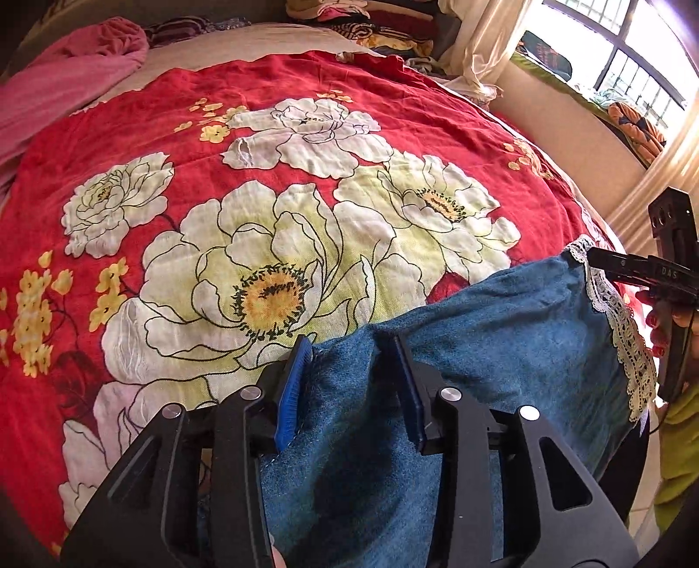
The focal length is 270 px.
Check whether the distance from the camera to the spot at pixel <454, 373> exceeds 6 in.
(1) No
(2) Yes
1
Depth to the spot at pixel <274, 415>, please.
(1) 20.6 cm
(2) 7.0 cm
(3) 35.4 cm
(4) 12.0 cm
2
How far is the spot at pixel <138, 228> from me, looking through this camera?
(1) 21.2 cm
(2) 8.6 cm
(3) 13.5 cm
3
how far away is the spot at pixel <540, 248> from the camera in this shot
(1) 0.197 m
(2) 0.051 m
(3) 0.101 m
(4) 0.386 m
1
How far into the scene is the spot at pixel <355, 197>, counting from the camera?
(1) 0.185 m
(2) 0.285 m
1
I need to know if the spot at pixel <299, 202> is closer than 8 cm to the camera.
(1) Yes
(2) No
2
